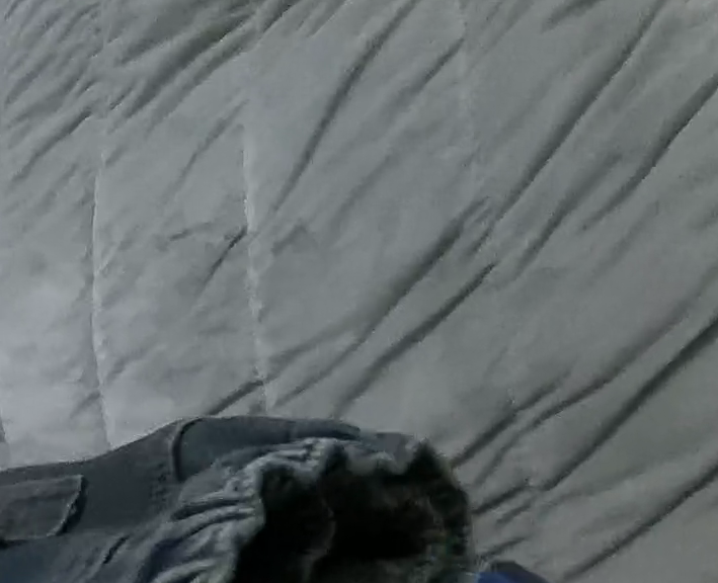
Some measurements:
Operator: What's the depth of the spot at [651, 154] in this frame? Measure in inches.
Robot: 11
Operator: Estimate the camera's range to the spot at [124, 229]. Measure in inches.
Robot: 19
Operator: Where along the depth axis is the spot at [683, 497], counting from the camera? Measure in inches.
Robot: 11
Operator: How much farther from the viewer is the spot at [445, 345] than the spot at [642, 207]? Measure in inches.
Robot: 2
